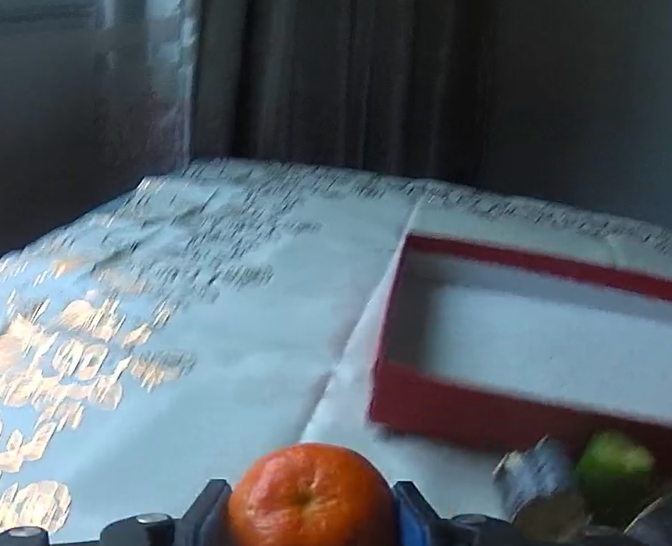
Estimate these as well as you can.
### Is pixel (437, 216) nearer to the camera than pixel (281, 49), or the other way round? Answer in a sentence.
Pixel (437, 216) is closest.

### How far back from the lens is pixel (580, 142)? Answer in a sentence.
It's roughly 123.2 centimeters from the lens.

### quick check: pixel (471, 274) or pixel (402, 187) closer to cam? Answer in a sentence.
Pixel (471, 274) is closer to the camera.

